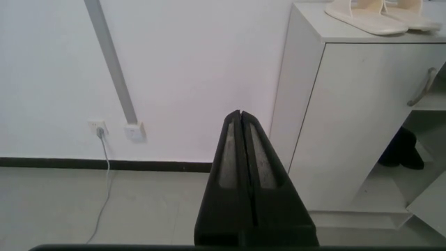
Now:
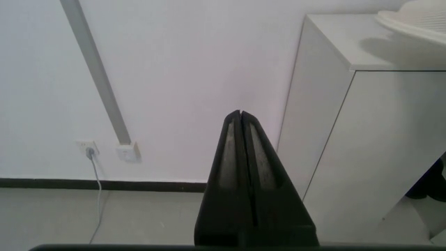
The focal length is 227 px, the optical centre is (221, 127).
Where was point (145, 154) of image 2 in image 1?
[151, 134]
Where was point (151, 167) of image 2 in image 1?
[156, 147]
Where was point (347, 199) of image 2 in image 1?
[329, 164]
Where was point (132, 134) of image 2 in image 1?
[139, 115]
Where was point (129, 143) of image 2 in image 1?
[136, 122]
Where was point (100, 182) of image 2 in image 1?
[109, 161]
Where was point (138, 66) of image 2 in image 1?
[146, 50]
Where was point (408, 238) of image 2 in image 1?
[386, 206]
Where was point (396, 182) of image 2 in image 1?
[369, 147]
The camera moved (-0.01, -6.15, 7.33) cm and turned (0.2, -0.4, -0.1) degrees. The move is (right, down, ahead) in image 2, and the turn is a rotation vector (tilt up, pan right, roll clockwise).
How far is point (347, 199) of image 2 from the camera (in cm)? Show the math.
In image 1: (329, 164)
Lens distortion: small
With the camera's turn undone = (329, 164) rotated by (-0.2, 0.4, 0.1) degrees = (331, 165)
Parallax in y = 165 - 199 = -34 px
Pixels from centre = 165 - 127 = 38 px
Depth = (focal length * move down - pixels from centre * move ahead) / parallax = (227 * (-6.15) - 38 * 7.33) / (-34) = (-1396.05 - 278.54) / (-34) = -1674.59 / (-34) = 49.3 cm
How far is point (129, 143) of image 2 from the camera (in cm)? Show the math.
In image 1: (136, 122)
Lens distortion: small
With the camera's turn undone = (136, 122) rotated by (-0.2, 0.4, 0.1) degrees = (138, 123)
Parallax in y = 123 - 143 = -20 px
Pixels from centre = 123 - 127 = -4 px
Depth = (focal length * move down - pixels from centre * move ahead) / parallax = (227 * (-6.15) - (-4) * 7.33) / (-20) = (-1396.05 - (-29.32)) / (-20) = -1366.73 / (-20) = 68.3 cm
